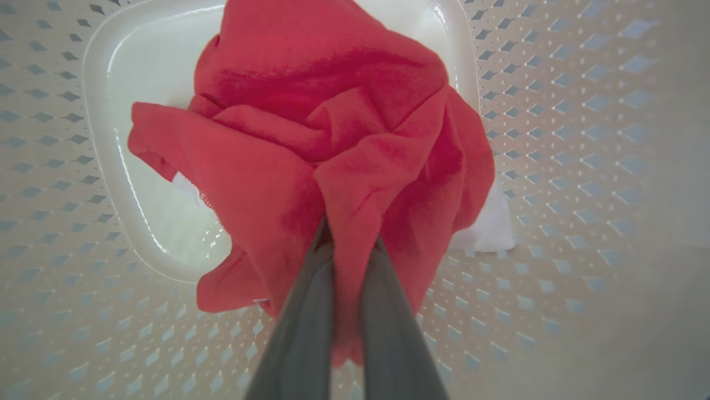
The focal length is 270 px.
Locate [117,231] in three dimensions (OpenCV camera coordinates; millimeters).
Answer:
(-155, 25, 175)

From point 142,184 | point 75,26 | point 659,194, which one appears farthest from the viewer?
point 142,184

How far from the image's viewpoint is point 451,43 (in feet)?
0.701

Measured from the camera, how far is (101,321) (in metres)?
0.144

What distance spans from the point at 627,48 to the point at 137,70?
0.289m

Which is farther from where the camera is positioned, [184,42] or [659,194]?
[184,42]

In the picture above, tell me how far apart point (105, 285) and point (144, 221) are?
2.06 inches

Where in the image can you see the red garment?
(333,138)

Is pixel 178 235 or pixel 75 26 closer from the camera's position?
pixel 75 26

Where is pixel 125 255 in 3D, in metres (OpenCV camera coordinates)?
(-0.151, 0.041, 0.177)

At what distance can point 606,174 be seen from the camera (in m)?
0.129

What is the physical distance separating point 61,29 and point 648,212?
0.311 meters

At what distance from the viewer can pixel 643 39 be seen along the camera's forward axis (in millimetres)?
106

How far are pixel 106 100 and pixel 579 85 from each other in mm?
286

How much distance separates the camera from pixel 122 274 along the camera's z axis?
16.9 cm

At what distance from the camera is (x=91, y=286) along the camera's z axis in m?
0.149

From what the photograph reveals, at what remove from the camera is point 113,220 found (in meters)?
0.175

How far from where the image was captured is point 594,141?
133mm
